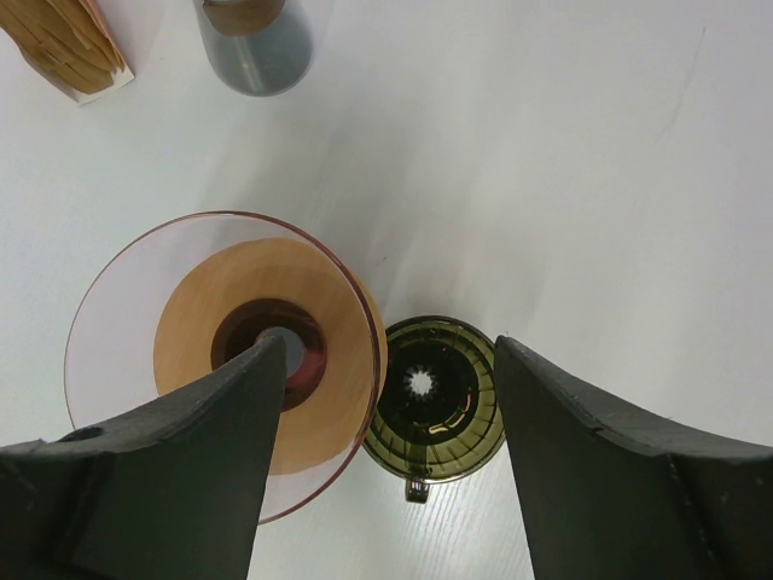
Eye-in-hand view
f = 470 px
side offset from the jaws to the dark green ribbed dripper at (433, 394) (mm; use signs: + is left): -33
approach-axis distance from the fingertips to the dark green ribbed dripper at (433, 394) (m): 0.088
